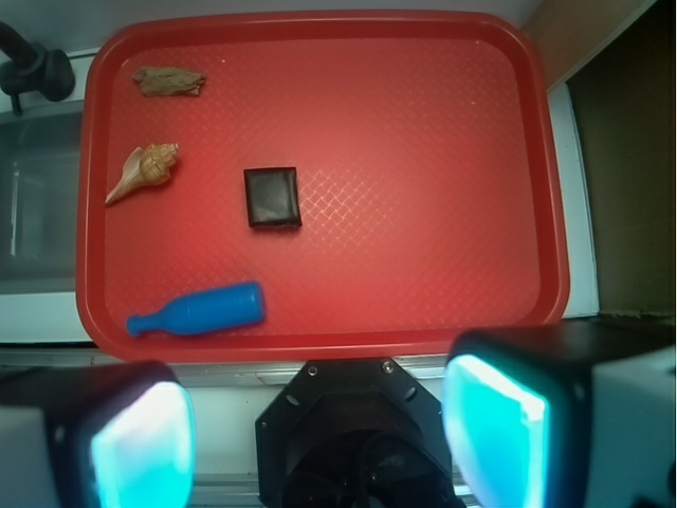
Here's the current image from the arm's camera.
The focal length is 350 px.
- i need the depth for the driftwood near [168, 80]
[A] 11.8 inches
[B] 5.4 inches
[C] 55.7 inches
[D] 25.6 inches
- [A] 11.8 inches
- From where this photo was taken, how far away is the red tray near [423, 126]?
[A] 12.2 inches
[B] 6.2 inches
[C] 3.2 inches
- [A] 12.2 inches
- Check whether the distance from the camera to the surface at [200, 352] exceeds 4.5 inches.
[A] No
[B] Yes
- [B] Yes
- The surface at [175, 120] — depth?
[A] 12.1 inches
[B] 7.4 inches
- [A] 12.1 inches
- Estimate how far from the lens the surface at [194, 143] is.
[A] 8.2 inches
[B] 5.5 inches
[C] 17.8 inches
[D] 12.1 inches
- [D] 12.1 inches
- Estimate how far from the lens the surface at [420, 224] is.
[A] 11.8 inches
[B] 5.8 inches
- [A] 11.8 inches
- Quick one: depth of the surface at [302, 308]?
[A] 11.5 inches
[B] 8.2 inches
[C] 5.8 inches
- [A] 11.5 inches
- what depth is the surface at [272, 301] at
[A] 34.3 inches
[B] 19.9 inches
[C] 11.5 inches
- [C] 11.5 inches
